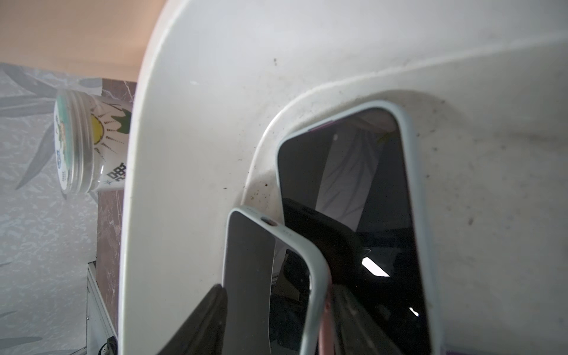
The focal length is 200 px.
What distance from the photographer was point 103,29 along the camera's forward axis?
0.066m

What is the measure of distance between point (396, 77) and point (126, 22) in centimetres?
9.4

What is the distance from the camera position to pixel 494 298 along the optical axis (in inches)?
3.00

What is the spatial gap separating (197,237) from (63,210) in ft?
1.812

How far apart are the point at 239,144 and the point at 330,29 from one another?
0.074 m

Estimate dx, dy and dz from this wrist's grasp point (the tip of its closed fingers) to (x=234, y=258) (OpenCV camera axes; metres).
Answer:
(-0.028, -0.003, 0.033)

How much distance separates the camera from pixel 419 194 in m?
0.070

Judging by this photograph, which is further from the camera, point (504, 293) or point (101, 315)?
point (101, 315)

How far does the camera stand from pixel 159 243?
111 millimetres

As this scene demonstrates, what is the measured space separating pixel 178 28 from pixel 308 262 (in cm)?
9.2

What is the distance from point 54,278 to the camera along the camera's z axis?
19.16 inches

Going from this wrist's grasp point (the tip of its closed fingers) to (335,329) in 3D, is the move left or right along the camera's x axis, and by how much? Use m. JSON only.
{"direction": "right", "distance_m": 0.025}

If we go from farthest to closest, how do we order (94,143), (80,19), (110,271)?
(110,271) → (94,143) → (80,19)

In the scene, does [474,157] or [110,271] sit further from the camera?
[110,271]

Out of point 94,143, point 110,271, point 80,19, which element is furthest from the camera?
point 110,271

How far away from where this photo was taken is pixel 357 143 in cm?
8.5

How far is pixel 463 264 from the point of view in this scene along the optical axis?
0.081 meters

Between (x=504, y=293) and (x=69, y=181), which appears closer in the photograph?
(x=504, y=293)

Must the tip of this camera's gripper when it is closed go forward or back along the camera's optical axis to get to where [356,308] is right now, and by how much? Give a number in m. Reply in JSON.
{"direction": "back", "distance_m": 0.020}

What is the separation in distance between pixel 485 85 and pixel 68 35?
0.133 m

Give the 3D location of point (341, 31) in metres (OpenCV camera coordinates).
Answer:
(0.019, -0.041, 0.060)

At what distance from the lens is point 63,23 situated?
61mm

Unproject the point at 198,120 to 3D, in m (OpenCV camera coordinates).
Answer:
(-0.037, -0.026, 0.094)

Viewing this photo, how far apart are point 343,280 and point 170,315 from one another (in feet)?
0.369

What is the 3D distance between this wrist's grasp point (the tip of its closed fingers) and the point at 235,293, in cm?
4.7

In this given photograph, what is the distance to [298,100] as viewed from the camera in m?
0.104

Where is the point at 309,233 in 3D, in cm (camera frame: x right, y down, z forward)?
(1.7, 2.8, 10.7)
